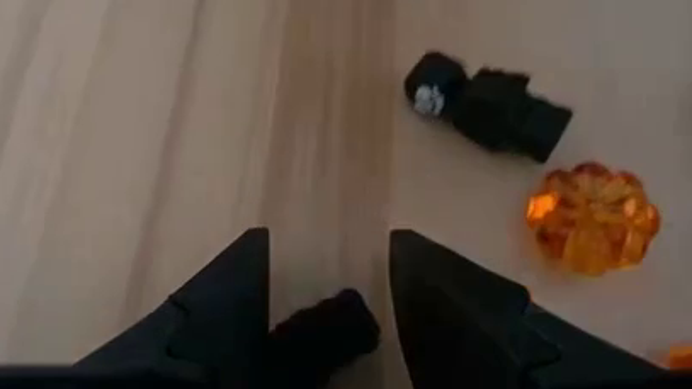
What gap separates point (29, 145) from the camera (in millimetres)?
117

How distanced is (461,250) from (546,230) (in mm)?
17

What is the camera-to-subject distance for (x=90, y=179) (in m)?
0.12

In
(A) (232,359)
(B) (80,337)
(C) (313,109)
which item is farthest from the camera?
(C) (313,109)

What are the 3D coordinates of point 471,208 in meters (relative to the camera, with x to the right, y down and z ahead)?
(0.027, 0.003, 0.122)

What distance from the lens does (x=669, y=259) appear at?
123 mm

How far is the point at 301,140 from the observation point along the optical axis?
12.3 centimetres

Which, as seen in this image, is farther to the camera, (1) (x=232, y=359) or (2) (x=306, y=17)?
(2) (x=306, y=17)

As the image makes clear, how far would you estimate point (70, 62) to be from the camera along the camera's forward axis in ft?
0.41

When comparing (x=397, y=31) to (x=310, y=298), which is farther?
(x=397, y=31)

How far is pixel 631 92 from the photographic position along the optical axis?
0.14 m

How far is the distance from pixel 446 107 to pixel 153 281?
0.07 metres

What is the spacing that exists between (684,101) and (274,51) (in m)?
0.10

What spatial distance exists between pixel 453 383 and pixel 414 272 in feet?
0.06

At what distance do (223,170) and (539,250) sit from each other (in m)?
0.07

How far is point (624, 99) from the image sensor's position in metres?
0.14

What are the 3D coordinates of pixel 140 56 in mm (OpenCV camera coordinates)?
(-50, -33, 127)

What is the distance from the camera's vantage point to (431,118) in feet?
0.42

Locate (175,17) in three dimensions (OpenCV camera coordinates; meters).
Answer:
(-0.042, -0.044, 0.131)

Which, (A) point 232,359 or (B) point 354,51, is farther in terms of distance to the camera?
(B) point 354,51

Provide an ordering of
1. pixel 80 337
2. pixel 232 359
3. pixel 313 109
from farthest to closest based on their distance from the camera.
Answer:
pixel 313 109, pixel 80 337, pixel 232 359

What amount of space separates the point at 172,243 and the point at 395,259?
0.05m

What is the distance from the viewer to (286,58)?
0.13 meters
